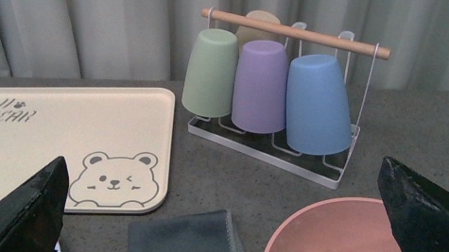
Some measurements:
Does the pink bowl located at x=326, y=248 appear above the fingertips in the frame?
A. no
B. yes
A
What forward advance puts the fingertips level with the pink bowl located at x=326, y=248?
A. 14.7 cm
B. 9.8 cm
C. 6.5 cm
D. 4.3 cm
A
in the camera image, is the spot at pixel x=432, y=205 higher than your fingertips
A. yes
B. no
B
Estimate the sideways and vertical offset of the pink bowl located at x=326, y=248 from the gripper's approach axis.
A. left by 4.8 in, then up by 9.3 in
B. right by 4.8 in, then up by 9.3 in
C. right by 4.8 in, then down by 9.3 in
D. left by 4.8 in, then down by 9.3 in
C
